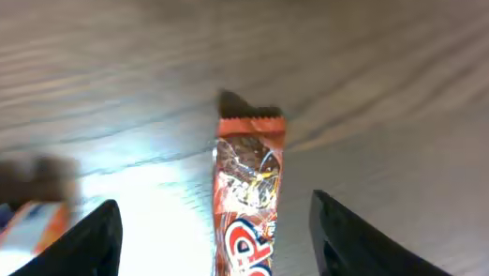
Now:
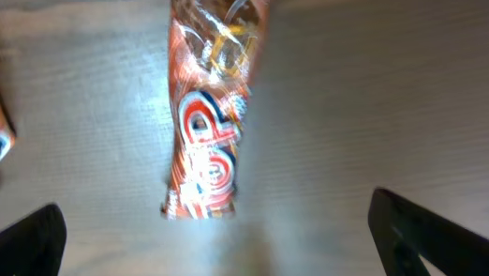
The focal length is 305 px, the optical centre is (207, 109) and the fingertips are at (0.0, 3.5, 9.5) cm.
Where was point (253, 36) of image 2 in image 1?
[276, 176]
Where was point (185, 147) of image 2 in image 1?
[232, 267]
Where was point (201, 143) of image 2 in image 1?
[245, 262]
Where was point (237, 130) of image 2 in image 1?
[271, 248]
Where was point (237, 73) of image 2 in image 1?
[269, 205]
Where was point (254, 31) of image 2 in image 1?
[277, 173]
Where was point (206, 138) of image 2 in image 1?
[249, 258]
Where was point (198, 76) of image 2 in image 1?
[239, 209]
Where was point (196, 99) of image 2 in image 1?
[238, 227]
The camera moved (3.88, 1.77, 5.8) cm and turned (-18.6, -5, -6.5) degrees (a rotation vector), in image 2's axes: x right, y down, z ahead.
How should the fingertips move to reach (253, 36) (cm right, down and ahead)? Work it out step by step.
Same point in image 1: (276, 176)
Lens distortion: small
Without the rotation = (276, 176) rotated by (18.6, 5, 6.5) degrees = (300, 85)
Shift in y = 85 - 36 = 49 px
Pixels from centre = 85 - 109 = -24 px
Depth = (focal length · move down - pixels from centre · move ahead) / shift = (305 · 1.77 - (-24) · 5.8) / 49 = (539.85 - (-139.2)) / 49 = 679.05 / 49 = 13.9 cm
Right of the camera = (x - centre x) · depth / focal length = (253 - 207) · 13.9 / 305 = 2.1 cm
Down from the camera = (y - centre y) · depth / focal length = (36 - 109) · 13.9 / 305 = -3.3 cm
From the fingertips = (right, down, depth) - fingertips = (2.1, -3.3, 13.9) - (0.0, 3.5, 9.5) = (2.1, -6.8, 4.4) cm
Between the fingers? no
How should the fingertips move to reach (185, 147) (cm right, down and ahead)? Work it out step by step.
Same point in image 1: (232, 267)
Lens distortion: small
Without the rotation = (232, 267) rotated by (18.6, 5, 6.5) degrees = (244, 160)
Shift in x = 244 - 185 = 59 px
Pixels from centre = 244 - 207 = 37 px
Depth = (focal length · move right - pixels from centre · move ahead) / shift = (305 · 3.88 - 37 · 5.8) / 59 = (1183.4 - 214.6) / 59 = 968.8 / 59 = 16.4 cm
Right of the camera = (x - centre x) · depth / focal length = (185 - 207) · 16.4 / 305 = -1.2 cm
Down from the camera = (y - centre y) · depth / focal length = (147 - 109) · 16.4 / 305 = 2.0 cm
From the fingertips = (right, down, depth) - fingertips = (-1.2, 2.0, 16.4) - (0.0, 3.5, 9.5) = (-1.2, -1.5, 6.9) cm
Between the fingers? no
